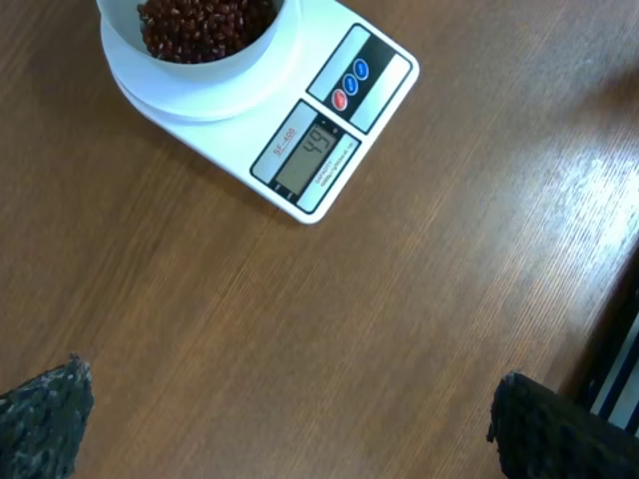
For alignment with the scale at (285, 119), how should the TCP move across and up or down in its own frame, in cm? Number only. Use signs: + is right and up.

-1.0, +1.3

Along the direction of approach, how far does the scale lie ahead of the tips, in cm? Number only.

25.1

